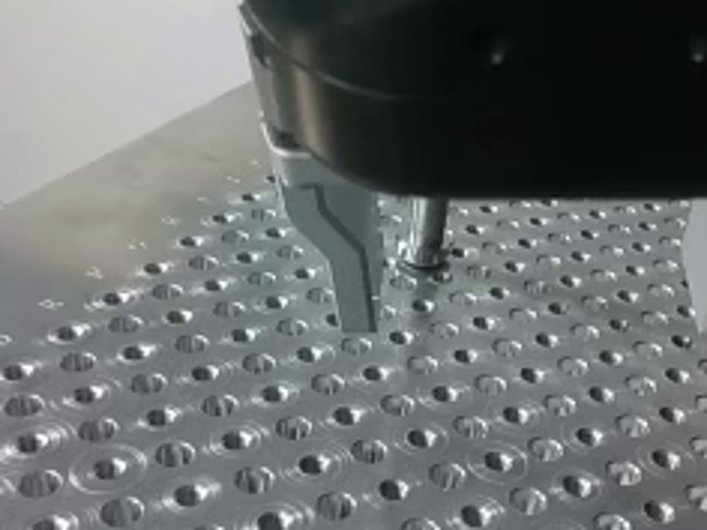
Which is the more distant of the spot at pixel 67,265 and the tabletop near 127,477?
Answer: the spot at pixel 67,265
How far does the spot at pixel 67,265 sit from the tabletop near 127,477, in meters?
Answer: 0.097 m
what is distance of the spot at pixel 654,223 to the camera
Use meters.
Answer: 0.349 m
